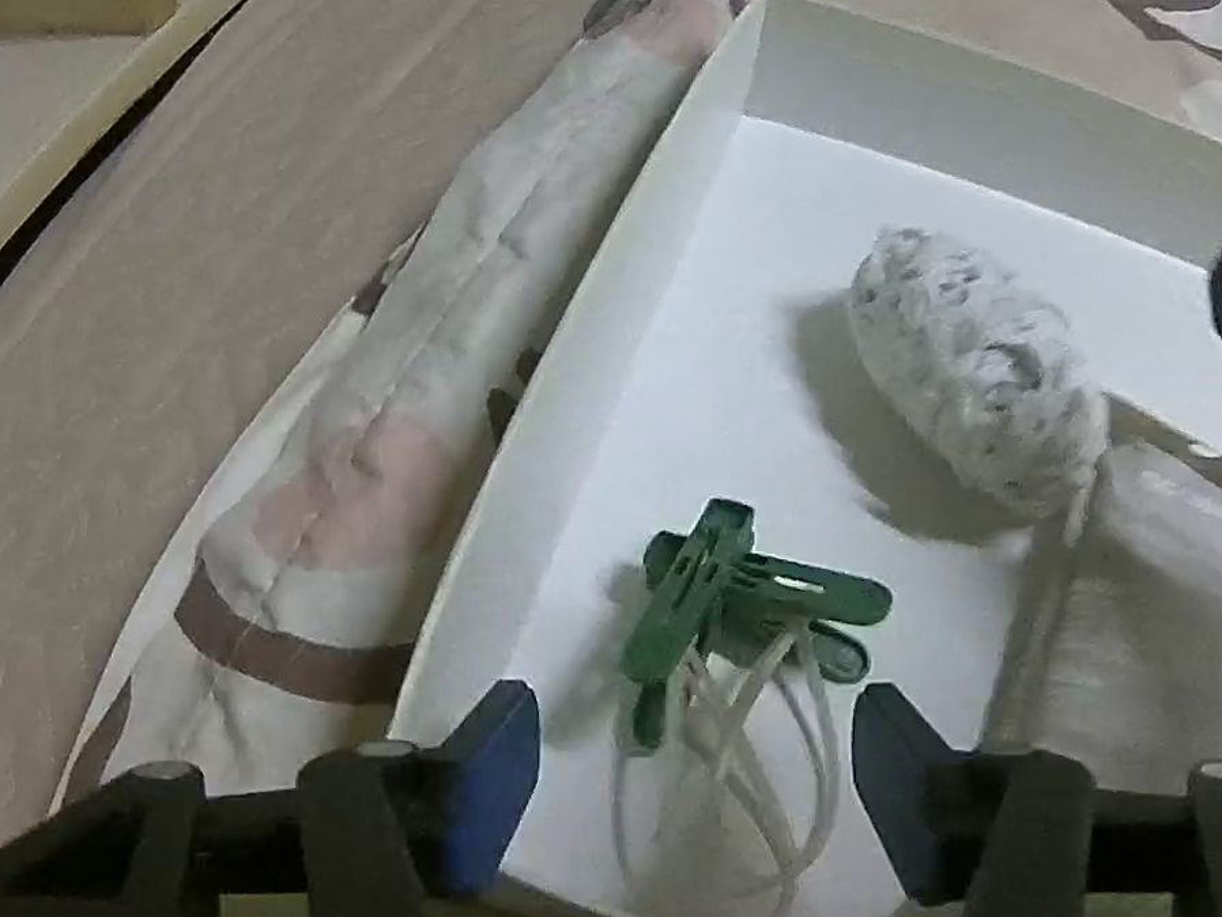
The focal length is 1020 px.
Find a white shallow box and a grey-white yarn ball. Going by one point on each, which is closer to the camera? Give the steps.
White shallow box: at (700, 117), depth ~ 27.1 cm
Grey-white yarn ball: at (979, 376), depth ~ 22.3 cm
Comparison: 22.3 < 27.1
Closer: grey-white yarn ball
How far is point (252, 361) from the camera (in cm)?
27.3
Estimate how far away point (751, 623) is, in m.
0.21
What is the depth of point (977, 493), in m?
0.25
